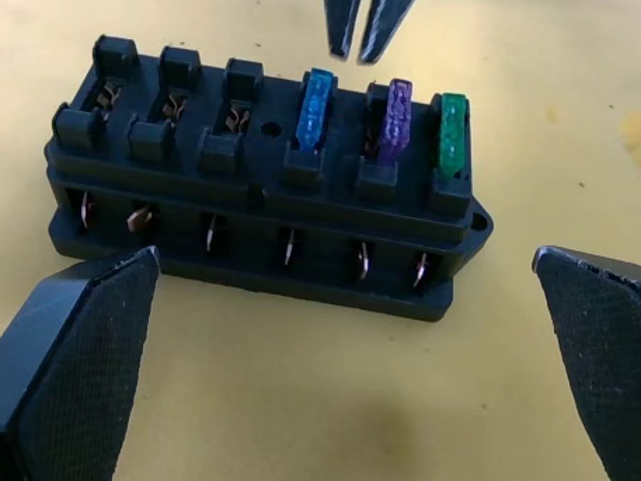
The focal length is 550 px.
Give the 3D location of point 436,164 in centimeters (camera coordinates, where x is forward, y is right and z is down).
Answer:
(11.6, 2.4, -1.6)

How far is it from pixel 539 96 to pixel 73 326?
167mm

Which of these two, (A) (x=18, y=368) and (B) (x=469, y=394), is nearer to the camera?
(A) (x=18, y=368)

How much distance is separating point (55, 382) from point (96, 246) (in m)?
0.064

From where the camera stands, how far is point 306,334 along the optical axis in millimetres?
130

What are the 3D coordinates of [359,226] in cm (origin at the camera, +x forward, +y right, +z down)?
(11.6, 0.8, -0.3)

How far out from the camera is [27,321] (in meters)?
0.066

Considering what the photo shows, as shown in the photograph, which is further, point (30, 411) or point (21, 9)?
point (21, 9)

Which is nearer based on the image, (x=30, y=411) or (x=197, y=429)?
(x=30, y=411)

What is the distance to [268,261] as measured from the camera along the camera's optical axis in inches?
4.96

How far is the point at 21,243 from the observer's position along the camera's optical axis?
0.432 feet

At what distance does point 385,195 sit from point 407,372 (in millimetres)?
43

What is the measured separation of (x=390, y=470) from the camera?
115mm

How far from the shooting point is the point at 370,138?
12.2cm

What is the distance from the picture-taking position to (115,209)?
0.121 m

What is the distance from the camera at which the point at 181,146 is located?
0.116 metres

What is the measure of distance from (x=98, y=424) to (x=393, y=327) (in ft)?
0.253

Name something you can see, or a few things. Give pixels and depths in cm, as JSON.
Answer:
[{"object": "fuse box", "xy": [268, 188], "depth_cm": 11.2}]
